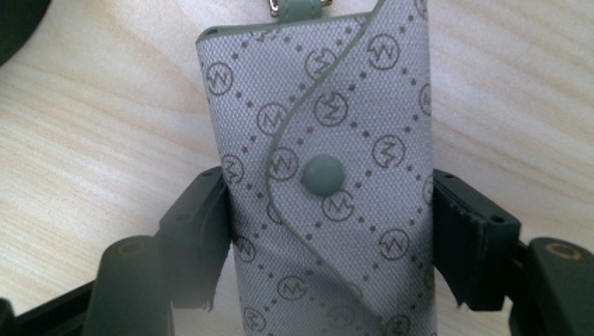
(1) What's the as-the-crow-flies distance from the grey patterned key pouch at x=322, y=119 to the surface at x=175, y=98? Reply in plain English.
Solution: Straight-line distance, the grey patterned key pouch at x=322, y=119 to the surface at x=175, y=98: 0.063 metres.
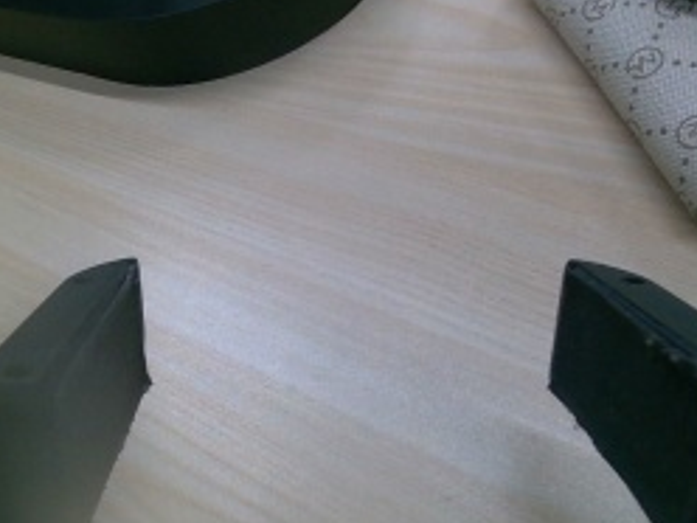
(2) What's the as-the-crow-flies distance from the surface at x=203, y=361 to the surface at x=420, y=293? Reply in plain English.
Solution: Straight-line distance, the surface at x=203, y=361 to the surface at x=420, y=293: 0.059 metres.
